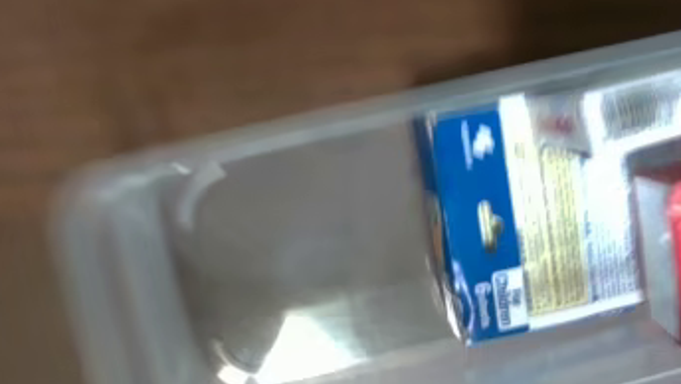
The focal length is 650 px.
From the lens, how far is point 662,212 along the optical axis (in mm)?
248

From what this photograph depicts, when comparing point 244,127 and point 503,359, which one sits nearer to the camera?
point 244,127

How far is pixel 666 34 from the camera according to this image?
28.9 centimetres

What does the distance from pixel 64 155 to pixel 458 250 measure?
0.171 metres

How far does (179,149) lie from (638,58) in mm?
198

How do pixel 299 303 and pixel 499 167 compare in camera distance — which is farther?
pixel 299 303

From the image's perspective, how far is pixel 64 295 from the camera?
0.925 feet

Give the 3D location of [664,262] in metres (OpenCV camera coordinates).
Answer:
(0.129, 0.028, 0.255)

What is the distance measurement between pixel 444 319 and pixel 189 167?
5.36 inches

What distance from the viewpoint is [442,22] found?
0.280 meters

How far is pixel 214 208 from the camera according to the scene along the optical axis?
28.3cm

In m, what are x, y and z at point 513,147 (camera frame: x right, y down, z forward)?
(0.070, -0.018, 0.260)

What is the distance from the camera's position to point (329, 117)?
281mm

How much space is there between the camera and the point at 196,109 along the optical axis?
0.276m

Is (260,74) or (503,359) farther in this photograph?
(503,359)

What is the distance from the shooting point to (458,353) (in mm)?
304

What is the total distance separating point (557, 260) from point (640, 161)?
5.3cm
